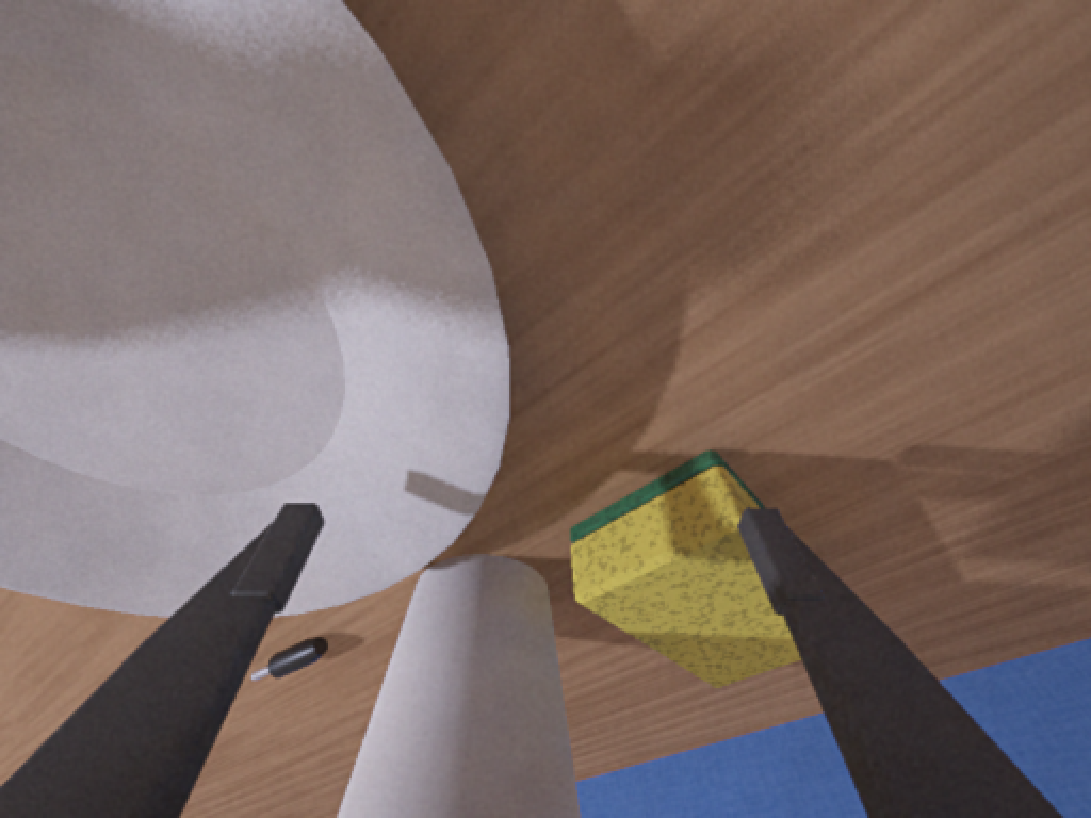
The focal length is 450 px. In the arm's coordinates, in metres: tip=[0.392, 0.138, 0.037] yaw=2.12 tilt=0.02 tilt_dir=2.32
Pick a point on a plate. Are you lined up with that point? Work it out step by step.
Plate: pixel (231, 305)
Going straight down, the gripper lands at: (533, 441)
Gap right in the picture ≈ -0.067 m
Gap up in the picture ≈ 0.043 m
Picture right, in the arm's axes = (cos(yaw), sin(yaw)) = (cos(2.12), sin(2.12)) = (-0.522, 0.853)
Picture up, in the arm's axes = (-sin(yaw), cos(yaw)) = (-0.853, -0.522)
Move = gap right × picture right + gap up × picture up = -0.067 × (-0.522, 0.853) + 0.043 × (-0.853, -0.522) = (-0.002, -0.080) m
New position = tip + move = (0.392, 0.138) + (-0.002, -0.080) = (0.390, 0.058) m
Length of the move = √((-0.002)² + (-0.080)²) = 0.080 m
Lined up (within 0.02 m)? 0.080 ≥ 0.02, so no
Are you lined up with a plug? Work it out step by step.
Plug: pixel (292, 659)
Going straight down, the gripper lands at: (533, 441)
Gap right in the picture ≈ -0.099 m
Gap up in the picture ≈ -0.113 m
Picture right, in the arm's axes = (cos(yaw), sin(yaw)) = (cos(2.12), sin(2.12)) = (-0.522, 0.853)
Picture up, in the arm's axes = (-sin(yaw), cos(yaw)) = (-0.853, -0.522)
Move = gap right × picture right + gap up × picture up = -0.099 × (-0.522, 0.853) + (-0.113) × (-0.853, -0.522) = (0.148, -0.025) m
New position = tip + move = (0.392, 0.138) + (0.148, -0.025) = (0.540, 0.113) m
Length of the move = √(0.148² + (-0.025)²) = 0.150 m
Lined up (within 0.02 m)? 0.150 ≥ 0.02, so no
